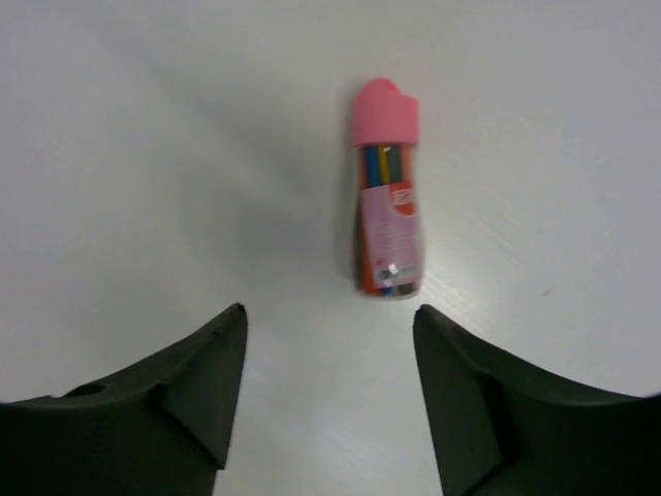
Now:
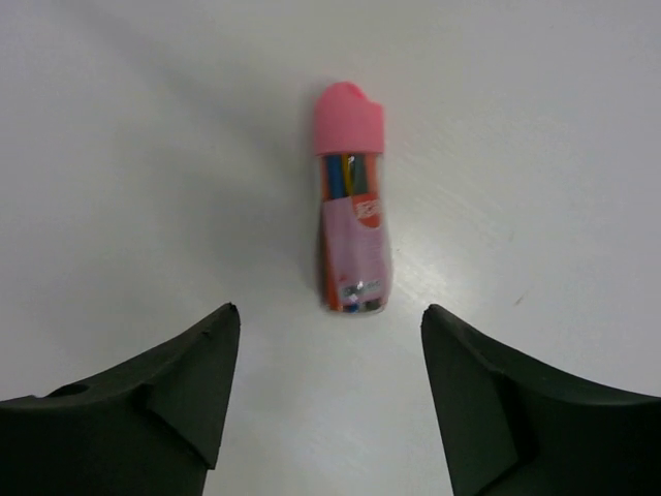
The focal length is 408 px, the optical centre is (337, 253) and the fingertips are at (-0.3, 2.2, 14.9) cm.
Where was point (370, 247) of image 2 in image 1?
[404, 234]
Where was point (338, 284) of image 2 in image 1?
[374, 268]
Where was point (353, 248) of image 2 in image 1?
[388, 234]
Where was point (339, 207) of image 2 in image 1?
[375, 194]
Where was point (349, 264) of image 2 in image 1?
[385, 248]
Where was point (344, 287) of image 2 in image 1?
[380, 271]
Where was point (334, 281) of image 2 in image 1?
[370, 265]
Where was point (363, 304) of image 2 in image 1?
[396, 287]
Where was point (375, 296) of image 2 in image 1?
[408, 280]
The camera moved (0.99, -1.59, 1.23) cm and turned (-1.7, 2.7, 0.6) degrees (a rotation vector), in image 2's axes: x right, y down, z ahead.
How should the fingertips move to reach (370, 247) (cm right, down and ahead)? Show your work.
In image 1: (404, 234)
Lens distortion: small
Corrected for the turn = (404, 234) rotated by (1.7, -2.7, -0.6) degrees = (384, 221)
Shift in y = 221 - 247 = -26 px
Pixels from centre = 221 - 253 = -32 px
Depth = (focal length * move down - pixels from centre * move ahead) / shift = (408 * (-1.59) - (-32) * 1.23) / (-26) = (-648.72 - (-39.36)) / (-26) = -609.36 / (-26) = 23.4 cm
Right of the camera = (x - centre x) * depth / focal length = (370 - 337) * 23.4 / 408 = 1.9 cm
Down from the camera = (y - centre y) * depth / focal length = (247 - 253) * 23.4 / 408 = -0.3 cm
From the fingertips = (right, down, depth) - fingertips = (1.9, -0.3, 23.4) - (-0.3, 2.2, 14.9) = (2.2, -2.5, 8.5) cm
Between the fingers? no
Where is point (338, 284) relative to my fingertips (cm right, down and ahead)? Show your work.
In image 1: (374, 268)
Lens distortion: small
Corrected for the turn = (374, 268) rotated by (1.7, -2.7, -0.6) degrees = (355, 256)
Shift in y = 256 - 284 = -28 px
Pixels from centre = 256 - 253 = 3 px
Depth = (focal length * move down - pixels from centre * move ahead) / shift = (408 * (-1.59) - 3 * 1.23) / (-28) = (-648.72 - 3.69) / (-28) = -652.41 / (-28) = 23.3 cm
Right of the camera = (x - centre x) * depth / focal length = (338 - 337) * 23.3 / 408 = 0.1 cm
Down from the camera = (y - centre y) * depth / focal length = (284 - 253) * 23.3 / 408 = 1.8 cm
From the fingertips = (right, down, depth) - fingertips = (0.1, 1.8, 23.3) - (-0.3, 2.2, 14.9) = (0.4, -0.4, 8.4) cm
Between the fingers? no
